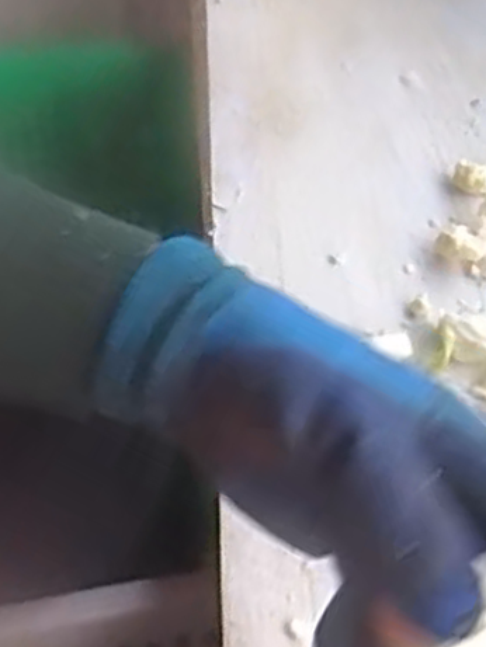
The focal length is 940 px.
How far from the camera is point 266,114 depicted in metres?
0.734

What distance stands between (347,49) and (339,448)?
566 mm

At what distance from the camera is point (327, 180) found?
68.9cm

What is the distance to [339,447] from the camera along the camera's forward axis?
0.301 m

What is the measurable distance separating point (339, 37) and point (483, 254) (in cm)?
29.5

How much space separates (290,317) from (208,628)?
300mm

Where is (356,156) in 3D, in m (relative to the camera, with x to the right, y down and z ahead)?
(0.087, -0.129, 0.710)

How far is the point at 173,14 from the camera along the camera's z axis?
109.5 centimetres

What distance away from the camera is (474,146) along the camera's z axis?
714mm

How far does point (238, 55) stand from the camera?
0.780 meters

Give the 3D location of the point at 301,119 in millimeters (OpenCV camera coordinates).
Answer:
(46, -163, 733)

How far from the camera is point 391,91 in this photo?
0.757 metres

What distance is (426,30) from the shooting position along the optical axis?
0.819 m

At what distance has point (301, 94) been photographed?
75.3 cm

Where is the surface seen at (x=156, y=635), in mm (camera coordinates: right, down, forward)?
(-48, 174, 583)
